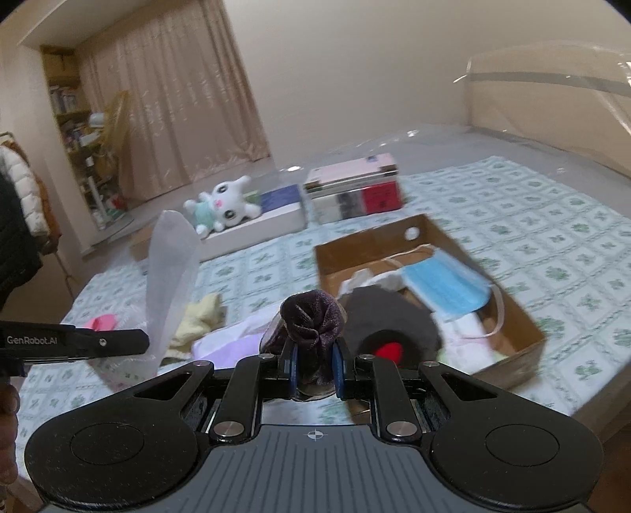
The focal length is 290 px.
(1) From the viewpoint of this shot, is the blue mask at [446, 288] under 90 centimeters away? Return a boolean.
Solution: True
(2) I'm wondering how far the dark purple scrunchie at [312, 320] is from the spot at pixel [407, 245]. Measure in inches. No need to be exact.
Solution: 17 inches.
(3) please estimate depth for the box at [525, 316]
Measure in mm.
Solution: 257 millimeters.
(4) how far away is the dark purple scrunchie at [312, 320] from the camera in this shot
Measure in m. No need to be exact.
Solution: 0.13 meters.
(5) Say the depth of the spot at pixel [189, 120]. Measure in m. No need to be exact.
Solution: 1.93 meters.
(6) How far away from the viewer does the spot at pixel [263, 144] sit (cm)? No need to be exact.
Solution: 204 centimeters.
